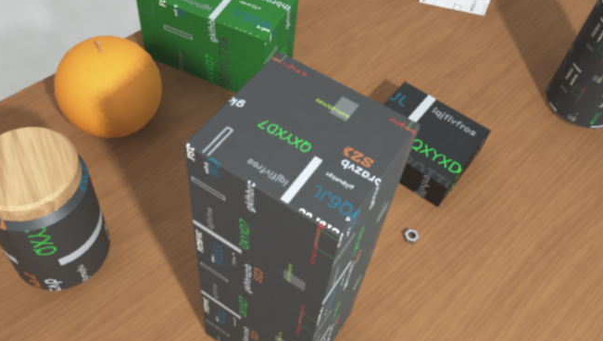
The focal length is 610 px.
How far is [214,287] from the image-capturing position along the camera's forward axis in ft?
1.14

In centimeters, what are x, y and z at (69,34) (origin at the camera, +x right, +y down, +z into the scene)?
(-68.1, -39.7, 177.6)

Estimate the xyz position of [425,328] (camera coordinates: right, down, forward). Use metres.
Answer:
(0.088, 0.112, 0.437)

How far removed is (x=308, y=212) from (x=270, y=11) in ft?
1.01

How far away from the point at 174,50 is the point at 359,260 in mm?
304

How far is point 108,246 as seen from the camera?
1.457 feet

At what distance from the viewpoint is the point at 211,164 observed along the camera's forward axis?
0.815 ft

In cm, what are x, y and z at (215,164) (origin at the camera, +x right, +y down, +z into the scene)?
(-3.5, -0.2, 24.7)

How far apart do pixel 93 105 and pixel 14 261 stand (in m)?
0.13

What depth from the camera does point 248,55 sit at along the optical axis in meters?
0.51

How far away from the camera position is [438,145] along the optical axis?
49.7 centimetres

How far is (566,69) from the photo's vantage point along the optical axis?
53.8 cm

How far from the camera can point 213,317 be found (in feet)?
1.27

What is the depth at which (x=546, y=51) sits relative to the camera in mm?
620

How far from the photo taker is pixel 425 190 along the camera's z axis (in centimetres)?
49.2
